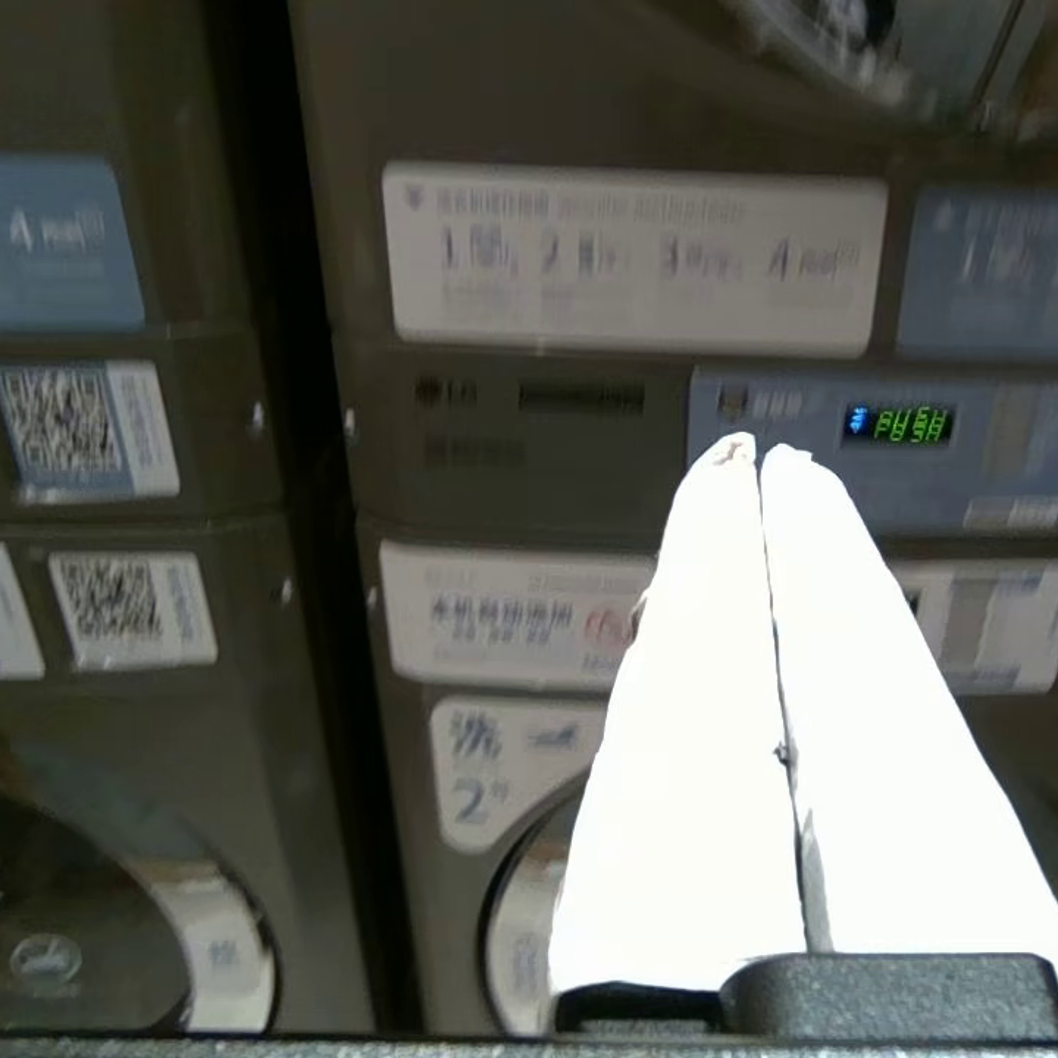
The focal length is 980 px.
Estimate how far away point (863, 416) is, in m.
0.612
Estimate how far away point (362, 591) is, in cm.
75.7
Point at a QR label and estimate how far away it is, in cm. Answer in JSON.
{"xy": [135, 612], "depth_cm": 67.7}
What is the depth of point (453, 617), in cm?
68.3
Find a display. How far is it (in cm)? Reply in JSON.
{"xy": [913, 423], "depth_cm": 61.6}
